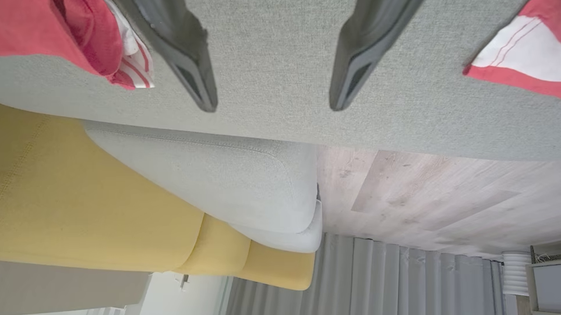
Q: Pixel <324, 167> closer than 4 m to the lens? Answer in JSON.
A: {"estimate": true}
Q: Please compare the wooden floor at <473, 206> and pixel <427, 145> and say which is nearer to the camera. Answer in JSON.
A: {"estimate": "pixel <427, 145>"}
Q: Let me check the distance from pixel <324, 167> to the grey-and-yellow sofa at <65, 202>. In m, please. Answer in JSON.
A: {"estimate_m": 1.14}
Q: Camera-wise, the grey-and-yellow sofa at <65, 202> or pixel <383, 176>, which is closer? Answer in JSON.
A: {"estimate": "grey-and-yellow sofa at <65, 202>"}
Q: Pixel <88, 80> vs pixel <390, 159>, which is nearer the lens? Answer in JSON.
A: {"estimate": "pixel <88, 80>"}
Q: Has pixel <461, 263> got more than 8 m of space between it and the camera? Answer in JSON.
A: {"estimate": false}
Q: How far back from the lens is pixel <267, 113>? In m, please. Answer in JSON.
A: {"estimate_m": 0.34}
